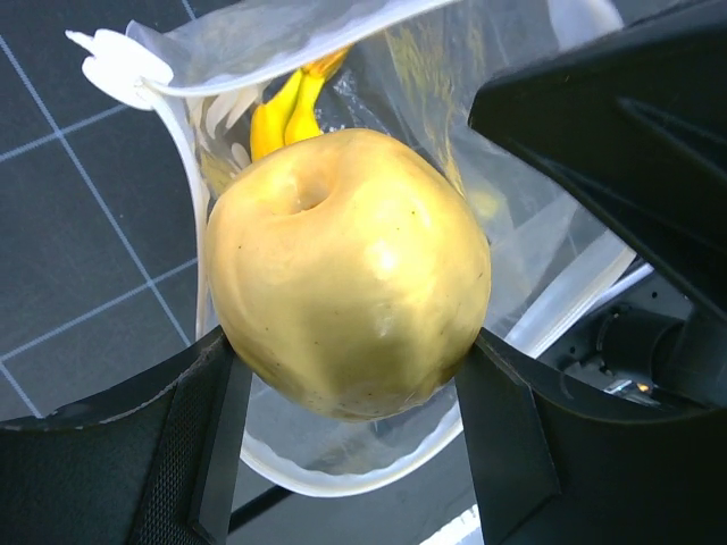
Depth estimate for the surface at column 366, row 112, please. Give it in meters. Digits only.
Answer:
0.329
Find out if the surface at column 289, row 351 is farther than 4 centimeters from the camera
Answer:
yep
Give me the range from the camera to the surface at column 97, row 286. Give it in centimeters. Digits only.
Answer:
29.3
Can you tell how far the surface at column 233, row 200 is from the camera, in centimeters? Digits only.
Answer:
9.7
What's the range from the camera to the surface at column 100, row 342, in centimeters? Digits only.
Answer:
29.7
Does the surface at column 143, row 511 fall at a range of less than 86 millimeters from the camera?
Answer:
yep
